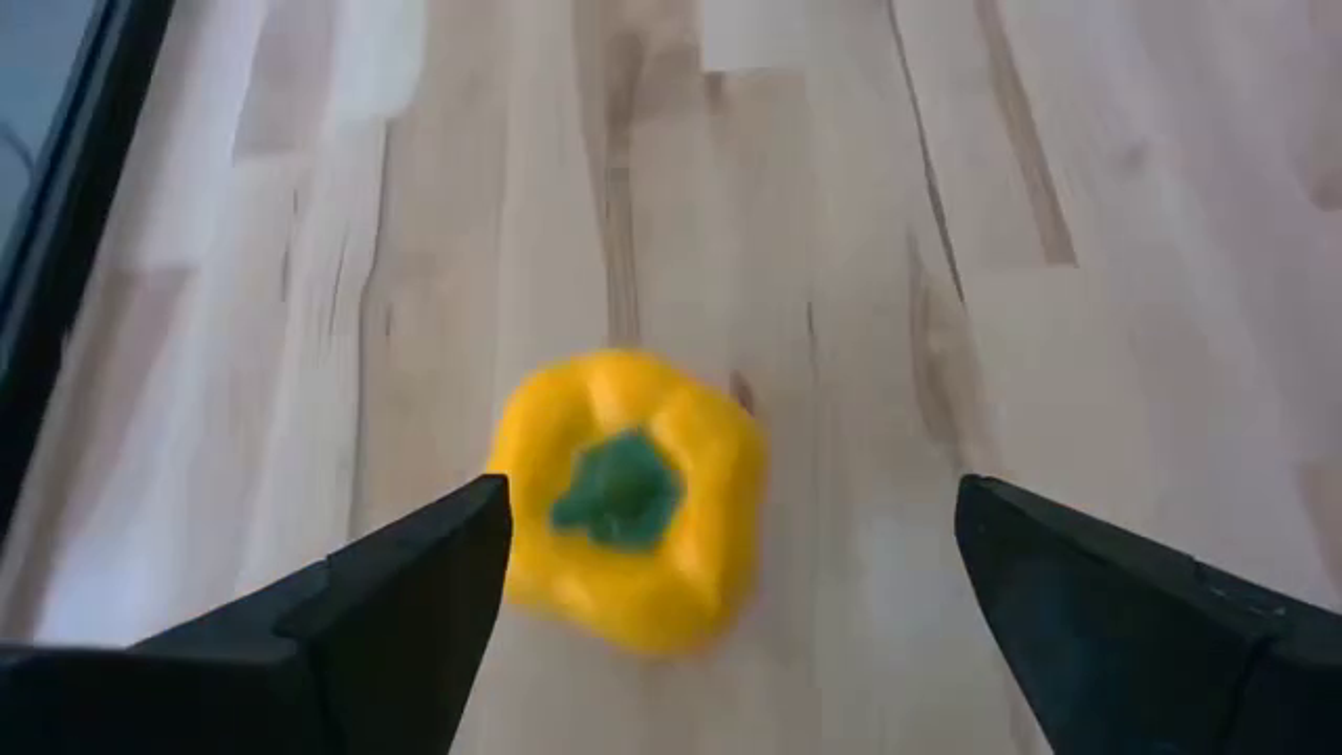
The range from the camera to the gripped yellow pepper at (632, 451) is 6 in.
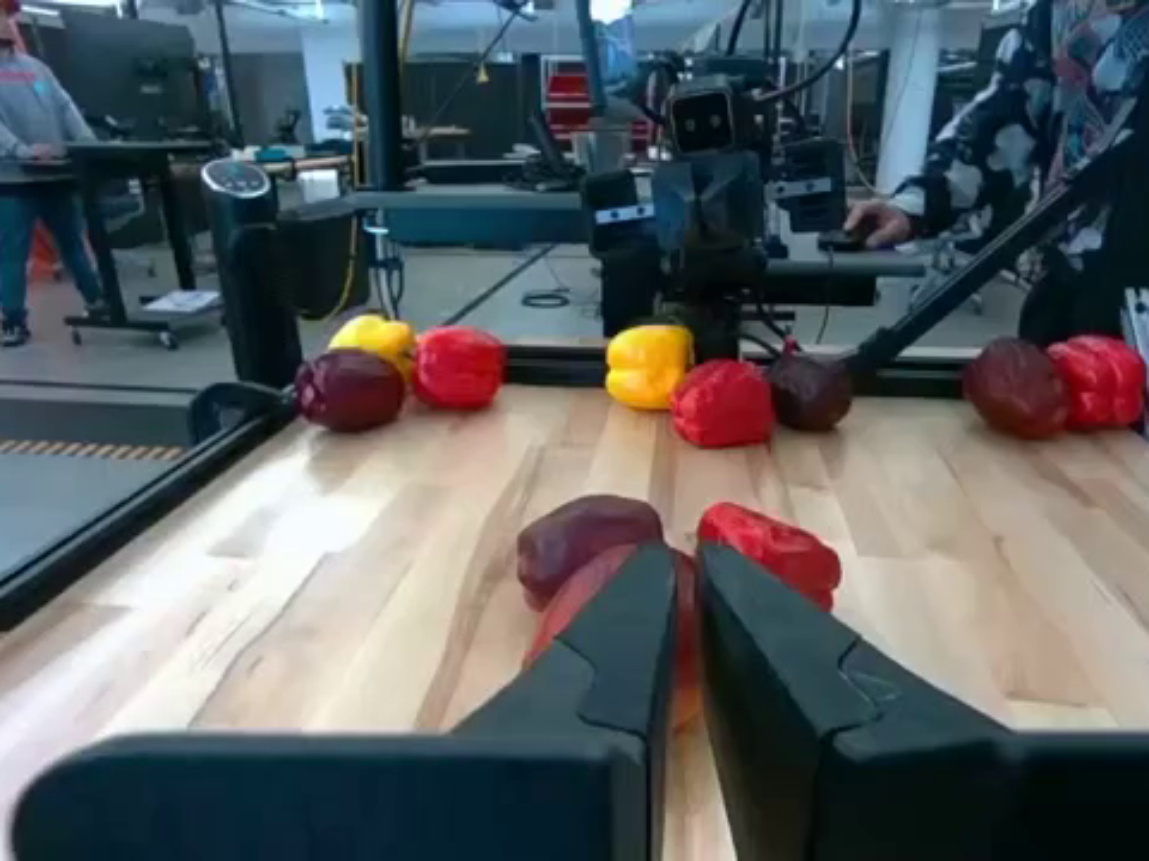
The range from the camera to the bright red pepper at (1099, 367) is 25 in.
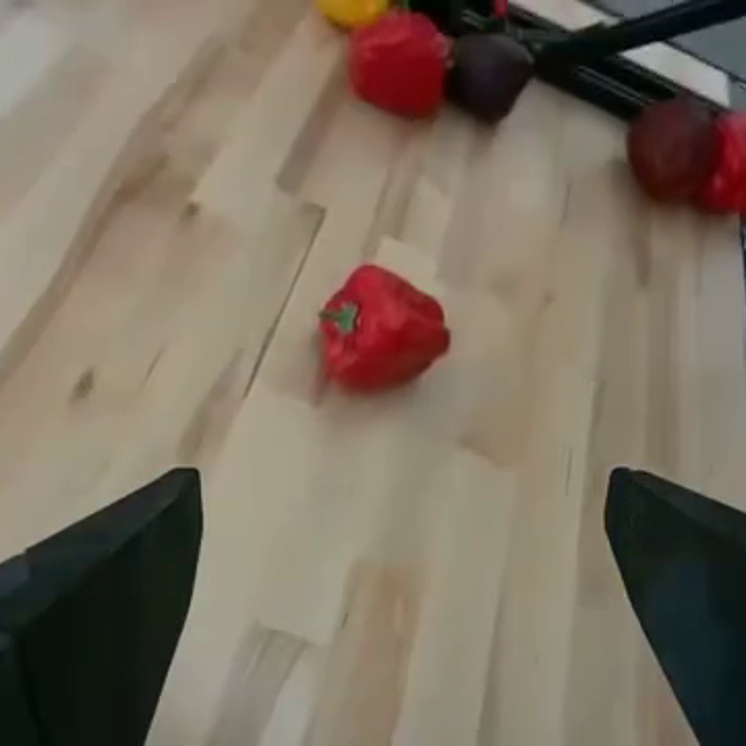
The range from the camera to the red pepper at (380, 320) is 15 in.
